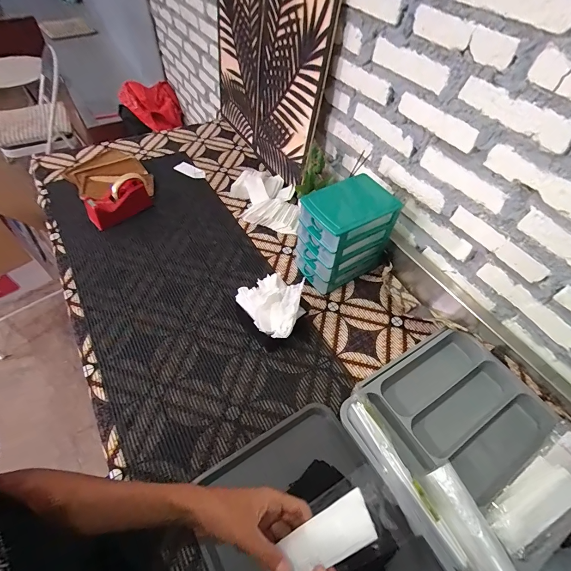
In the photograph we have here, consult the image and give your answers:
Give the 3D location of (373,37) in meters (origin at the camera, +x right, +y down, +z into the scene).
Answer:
(0.183, -0.514, 0.657)

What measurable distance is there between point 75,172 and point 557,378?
4.578 ft

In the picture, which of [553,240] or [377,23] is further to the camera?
[377,23]

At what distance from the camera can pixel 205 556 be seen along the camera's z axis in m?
0.474

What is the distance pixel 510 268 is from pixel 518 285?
3.5 cm

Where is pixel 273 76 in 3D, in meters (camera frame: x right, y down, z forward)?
(-0.036, -0.629, 0.955)

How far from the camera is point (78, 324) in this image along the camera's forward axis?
2.314 feet

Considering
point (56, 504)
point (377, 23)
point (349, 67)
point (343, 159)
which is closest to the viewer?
point (56, 504)

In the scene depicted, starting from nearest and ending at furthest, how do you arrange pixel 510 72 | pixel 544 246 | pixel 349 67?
pixel 510 72, pixel 544 246, pixel 349 67

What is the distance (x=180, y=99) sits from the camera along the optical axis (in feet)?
6.732

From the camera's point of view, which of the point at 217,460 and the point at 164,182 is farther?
the point at 164,182

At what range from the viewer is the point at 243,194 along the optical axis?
100.1 cm

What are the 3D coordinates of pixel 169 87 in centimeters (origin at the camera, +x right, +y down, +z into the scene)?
(-73.9, -126.0, 201.5)

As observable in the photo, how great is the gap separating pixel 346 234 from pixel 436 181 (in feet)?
0.722

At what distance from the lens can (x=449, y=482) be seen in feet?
1.575

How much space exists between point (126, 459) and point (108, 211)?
65.8cm

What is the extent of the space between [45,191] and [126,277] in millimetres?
513

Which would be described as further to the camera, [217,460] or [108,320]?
[108,320]

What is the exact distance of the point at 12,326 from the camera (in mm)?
1689

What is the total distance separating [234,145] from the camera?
1.217 meters

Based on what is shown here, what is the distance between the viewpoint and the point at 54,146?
6.714 feet

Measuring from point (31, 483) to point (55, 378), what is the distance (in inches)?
56.89

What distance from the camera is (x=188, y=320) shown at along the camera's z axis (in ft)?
2.355
